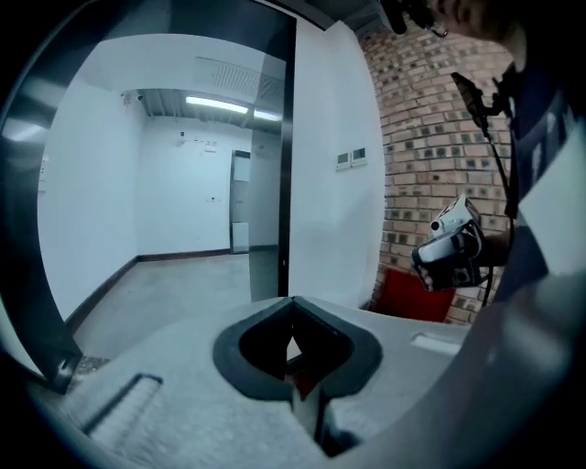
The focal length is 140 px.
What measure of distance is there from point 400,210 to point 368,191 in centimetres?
20.9

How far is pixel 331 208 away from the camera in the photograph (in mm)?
659

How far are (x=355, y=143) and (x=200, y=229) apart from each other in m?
3.349

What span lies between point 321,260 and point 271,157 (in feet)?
1.757

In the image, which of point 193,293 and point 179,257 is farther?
point 179,257

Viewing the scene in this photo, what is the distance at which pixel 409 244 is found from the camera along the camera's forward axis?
0.559 m

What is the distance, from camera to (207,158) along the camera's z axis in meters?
2.818

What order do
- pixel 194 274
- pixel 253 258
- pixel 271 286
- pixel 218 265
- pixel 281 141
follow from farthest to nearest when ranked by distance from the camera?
pixel 218 265 → pixel 194 274 → pixel 253 258 → pixel 271 286 → pixel 281 141

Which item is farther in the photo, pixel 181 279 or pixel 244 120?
pixel 244 120

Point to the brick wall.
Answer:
(421,137)

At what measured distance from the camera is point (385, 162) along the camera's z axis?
624 mm

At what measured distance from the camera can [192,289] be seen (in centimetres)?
173.9

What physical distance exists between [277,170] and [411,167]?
2.128 feet

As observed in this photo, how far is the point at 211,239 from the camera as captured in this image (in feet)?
9.913

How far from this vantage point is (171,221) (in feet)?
8.141

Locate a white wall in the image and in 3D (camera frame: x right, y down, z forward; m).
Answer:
[334,183], at (0.215, -0.234, 0.651)

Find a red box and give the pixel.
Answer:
[415,296]

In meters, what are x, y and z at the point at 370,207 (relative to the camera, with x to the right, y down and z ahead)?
(0.372, -0.109, 0.596)

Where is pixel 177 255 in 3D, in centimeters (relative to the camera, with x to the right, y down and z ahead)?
(-257.2, 55.5, 256.9)

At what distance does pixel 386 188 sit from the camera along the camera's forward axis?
2.100 ft
